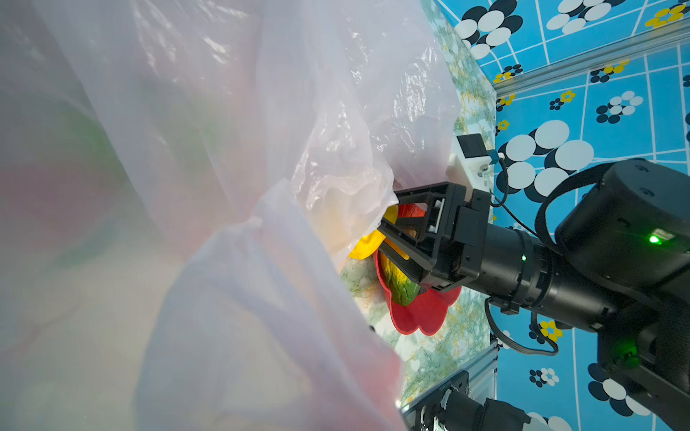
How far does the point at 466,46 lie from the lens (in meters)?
0.609

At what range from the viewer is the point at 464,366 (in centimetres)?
56.7

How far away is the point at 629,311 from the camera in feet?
0.534

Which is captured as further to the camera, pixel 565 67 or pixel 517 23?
pixel 565 67

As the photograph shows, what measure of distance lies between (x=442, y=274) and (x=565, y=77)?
0.825 metres

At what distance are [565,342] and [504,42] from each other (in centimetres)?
74.8

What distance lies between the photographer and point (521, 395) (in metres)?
0.669

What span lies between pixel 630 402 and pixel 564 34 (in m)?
0.812

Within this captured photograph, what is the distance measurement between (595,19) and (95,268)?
928 millimetres

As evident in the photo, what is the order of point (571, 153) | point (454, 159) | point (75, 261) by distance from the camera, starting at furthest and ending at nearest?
point (571, 153) → point (454, 159) → point (75, 261)

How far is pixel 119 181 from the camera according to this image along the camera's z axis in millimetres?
168

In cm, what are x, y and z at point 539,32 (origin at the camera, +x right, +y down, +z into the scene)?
(45.2, -39.6, 59.7)

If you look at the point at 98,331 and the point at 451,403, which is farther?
the point at 451,403

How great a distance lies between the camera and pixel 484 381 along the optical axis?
64.7 cm

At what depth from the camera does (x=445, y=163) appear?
0.235m

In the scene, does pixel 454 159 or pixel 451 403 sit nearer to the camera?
pixel 454 159

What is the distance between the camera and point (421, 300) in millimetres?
397

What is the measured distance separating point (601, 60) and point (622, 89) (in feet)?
0.290

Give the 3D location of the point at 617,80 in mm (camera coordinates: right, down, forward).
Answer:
(664, -292, 611)

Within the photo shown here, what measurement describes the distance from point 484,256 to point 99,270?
0.270 metres

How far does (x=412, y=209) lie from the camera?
0.742 feet

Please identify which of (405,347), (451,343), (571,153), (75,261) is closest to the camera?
(75,261)

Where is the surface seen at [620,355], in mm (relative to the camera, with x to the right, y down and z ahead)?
(179, 98, 164)
